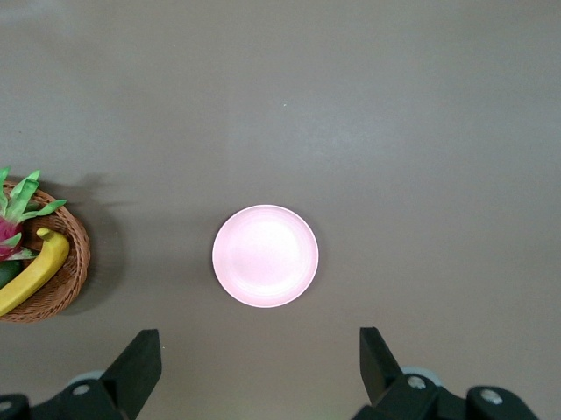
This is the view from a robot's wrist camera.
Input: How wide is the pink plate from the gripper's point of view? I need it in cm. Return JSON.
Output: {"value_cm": 19.7}
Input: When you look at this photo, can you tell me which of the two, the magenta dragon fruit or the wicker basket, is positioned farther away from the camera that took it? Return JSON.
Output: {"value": "wicker basket"}
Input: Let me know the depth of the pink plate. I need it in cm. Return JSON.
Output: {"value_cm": 64.7}
